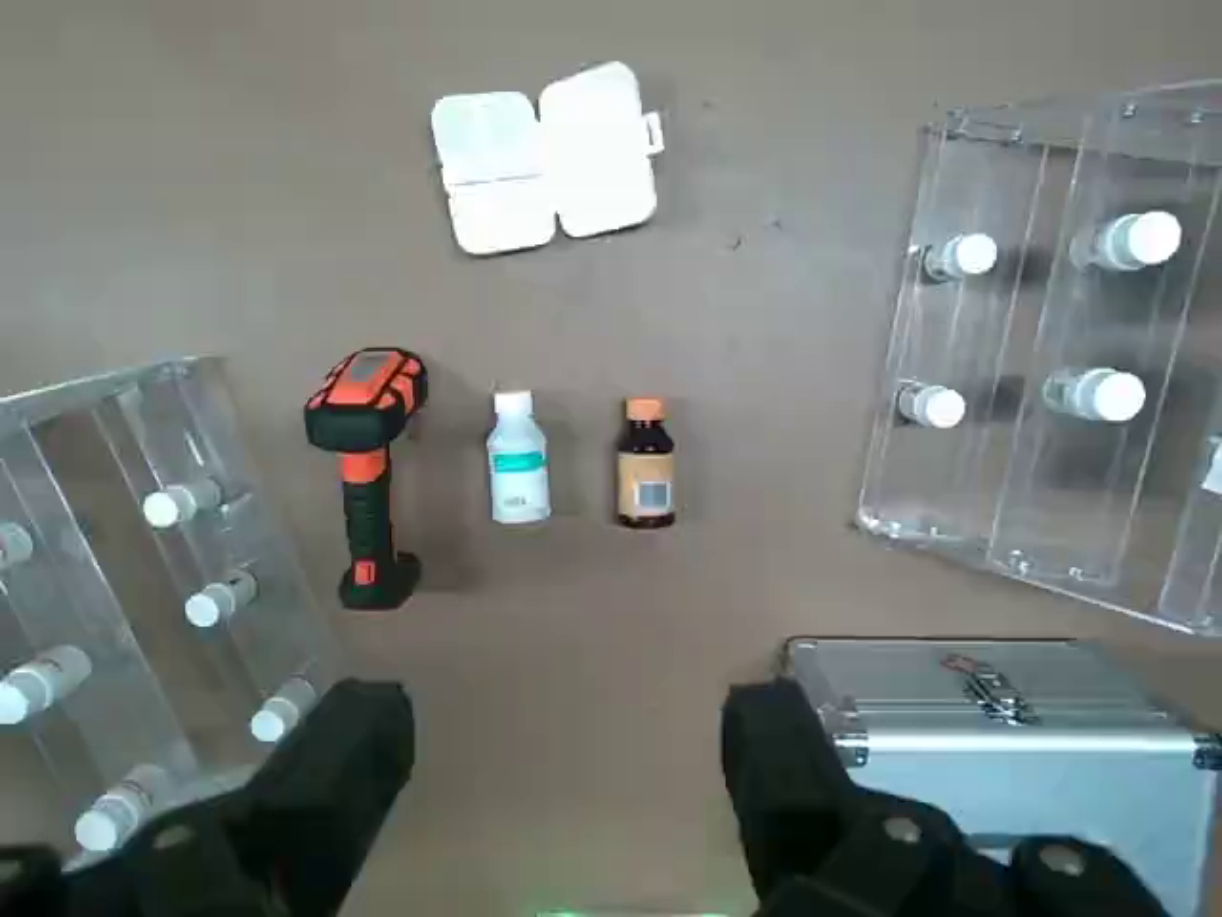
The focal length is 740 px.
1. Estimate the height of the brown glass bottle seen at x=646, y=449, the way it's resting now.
1.6 inches.
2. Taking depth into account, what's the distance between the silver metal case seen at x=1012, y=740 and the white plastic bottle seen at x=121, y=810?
23.7 inches.
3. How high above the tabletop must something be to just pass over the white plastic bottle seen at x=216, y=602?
2.2 inches.
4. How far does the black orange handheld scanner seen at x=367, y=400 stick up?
3.6 inches.
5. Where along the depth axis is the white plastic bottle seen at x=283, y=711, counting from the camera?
23.4 inches.
